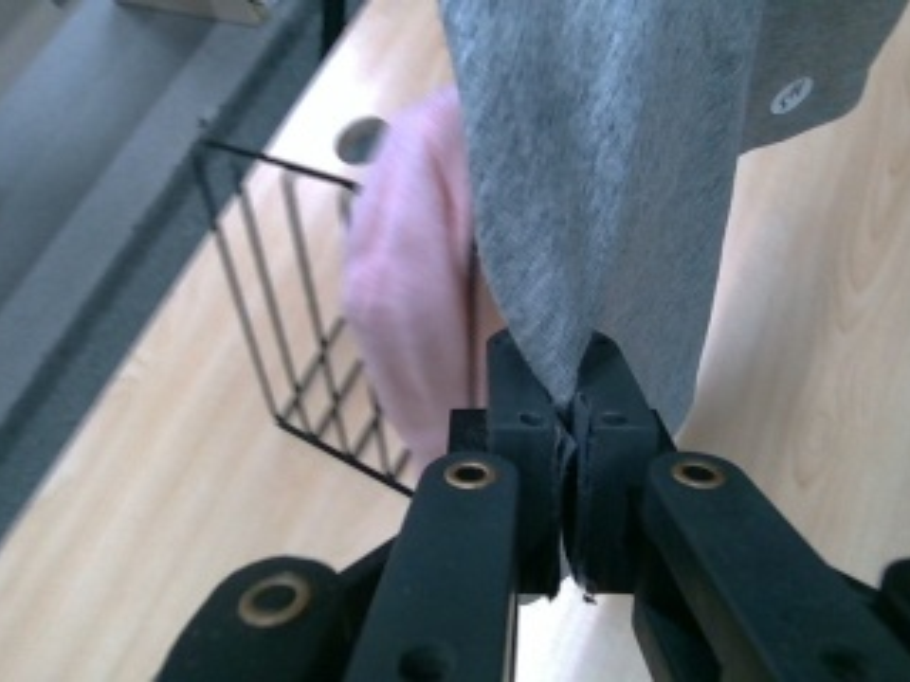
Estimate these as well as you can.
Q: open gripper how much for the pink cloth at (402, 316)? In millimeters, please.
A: approximately 49 mm
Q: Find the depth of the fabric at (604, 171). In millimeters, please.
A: approximately 85 mm
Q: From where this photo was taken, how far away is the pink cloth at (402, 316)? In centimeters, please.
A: approximately 24.1 cm
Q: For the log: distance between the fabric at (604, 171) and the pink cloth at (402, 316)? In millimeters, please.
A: approximately 164 mm
